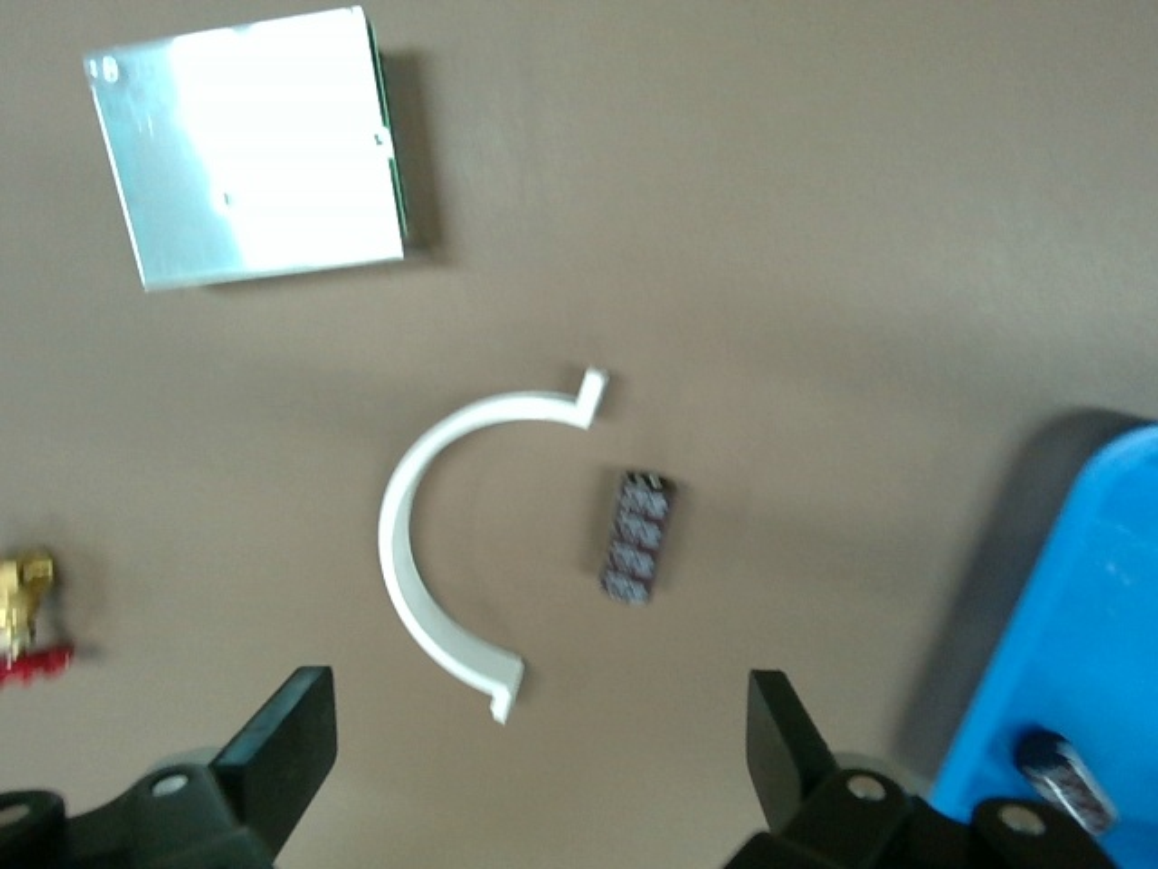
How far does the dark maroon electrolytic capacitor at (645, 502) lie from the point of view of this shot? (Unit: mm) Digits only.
338
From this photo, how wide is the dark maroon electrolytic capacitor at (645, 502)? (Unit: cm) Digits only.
2.6
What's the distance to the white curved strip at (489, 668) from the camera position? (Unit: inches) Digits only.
15.2
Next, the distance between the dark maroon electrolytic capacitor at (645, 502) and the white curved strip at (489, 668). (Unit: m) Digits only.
0.134
